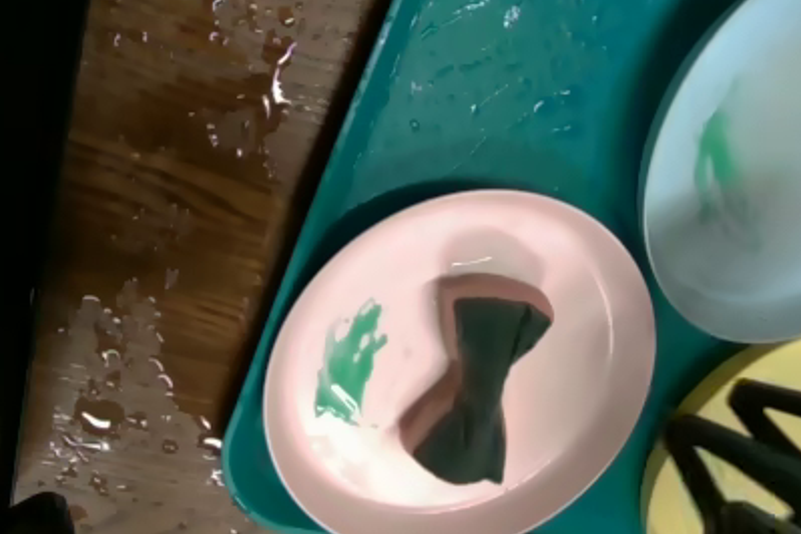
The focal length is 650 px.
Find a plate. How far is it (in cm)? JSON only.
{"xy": [360, 328], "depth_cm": 28.9}
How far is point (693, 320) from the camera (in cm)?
31.6
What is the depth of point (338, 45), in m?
0.247
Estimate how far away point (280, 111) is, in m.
0.251
